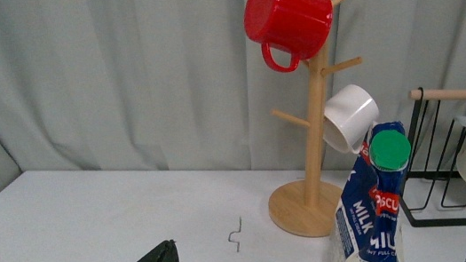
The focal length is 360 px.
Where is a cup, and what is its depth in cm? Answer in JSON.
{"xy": [288, 17], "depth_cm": 34.1}
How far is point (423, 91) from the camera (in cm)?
45.5
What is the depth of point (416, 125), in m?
0.489
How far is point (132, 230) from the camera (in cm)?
49.0
